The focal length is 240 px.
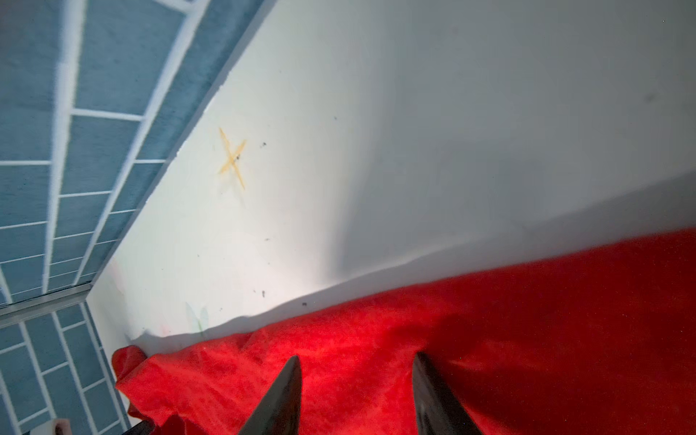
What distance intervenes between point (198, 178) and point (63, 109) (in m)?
0.077

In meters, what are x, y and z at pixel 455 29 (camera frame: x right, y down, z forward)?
(0.030, -0.052, 0.069)

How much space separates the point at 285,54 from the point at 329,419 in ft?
0.523

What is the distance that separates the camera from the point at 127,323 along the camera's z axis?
340 mm

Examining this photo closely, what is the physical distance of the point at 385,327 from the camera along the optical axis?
0.095 metres

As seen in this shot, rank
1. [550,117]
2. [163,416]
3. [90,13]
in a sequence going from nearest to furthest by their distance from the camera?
[550,117], [90,13], [163,416]

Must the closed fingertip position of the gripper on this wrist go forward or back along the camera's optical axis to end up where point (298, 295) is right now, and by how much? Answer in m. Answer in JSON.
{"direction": "forward", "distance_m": 0.032}

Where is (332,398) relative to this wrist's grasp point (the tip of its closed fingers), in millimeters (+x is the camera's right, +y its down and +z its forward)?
(-9, 27, 22)

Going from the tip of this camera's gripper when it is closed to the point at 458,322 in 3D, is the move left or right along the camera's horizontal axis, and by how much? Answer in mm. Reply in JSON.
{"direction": "right", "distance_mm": 35}

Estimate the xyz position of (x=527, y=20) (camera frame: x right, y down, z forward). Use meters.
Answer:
(0.044, -0.047, 0.061)

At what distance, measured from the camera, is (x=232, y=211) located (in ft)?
0.484

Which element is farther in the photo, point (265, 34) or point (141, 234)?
point (141, 234)

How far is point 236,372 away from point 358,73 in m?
0.188

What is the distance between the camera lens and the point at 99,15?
0.356 ft

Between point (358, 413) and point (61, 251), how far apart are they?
0.447 meters

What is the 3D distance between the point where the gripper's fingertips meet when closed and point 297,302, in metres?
0.046

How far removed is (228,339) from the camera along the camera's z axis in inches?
6.85

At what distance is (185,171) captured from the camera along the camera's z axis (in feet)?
0.569

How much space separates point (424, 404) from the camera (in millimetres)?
79

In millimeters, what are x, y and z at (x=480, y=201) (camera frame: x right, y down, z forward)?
(39, -6, 73)

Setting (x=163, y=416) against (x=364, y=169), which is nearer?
(x=364, y=169)

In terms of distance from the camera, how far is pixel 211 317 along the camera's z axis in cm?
18.9

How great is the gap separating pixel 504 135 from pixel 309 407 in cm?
14.0

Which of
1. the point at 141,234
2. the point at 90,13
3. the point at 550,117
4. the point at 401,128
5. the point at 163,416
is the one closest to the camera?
the point at 550,117

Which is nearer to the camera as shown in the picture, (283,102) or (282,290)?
(283,102)

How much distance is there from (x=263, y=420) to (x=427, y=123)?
9.3 centimetres

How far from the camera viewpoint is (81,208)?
0.818 feet
